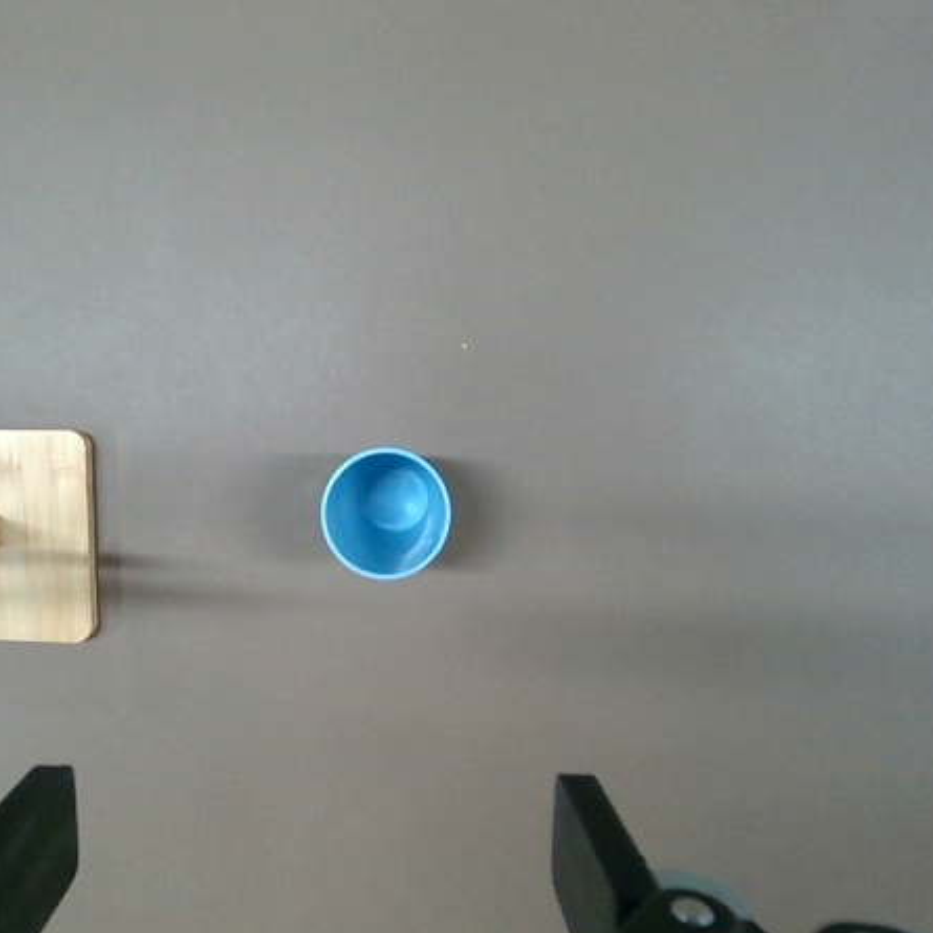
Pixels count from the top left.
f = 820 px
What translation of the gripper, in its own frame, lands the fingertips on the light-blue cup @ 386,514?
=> right 0.9 in, up 0.9 in and forward 16.7 in
